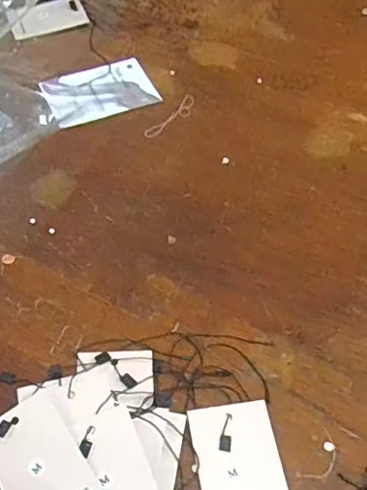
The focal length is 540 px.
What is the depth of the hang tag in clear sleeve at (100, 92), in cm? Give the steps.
Edge pixels: (49, 108), (150, 80)
Real span ~ 10.0 cm
Span in pixels = sqrt((150 - 49)**2 + (108 - 80)**2) = 105 px
Distance from the camera = focal length * real span / span in pixels = 540 * 10.0 / 105 = 51.4 cm
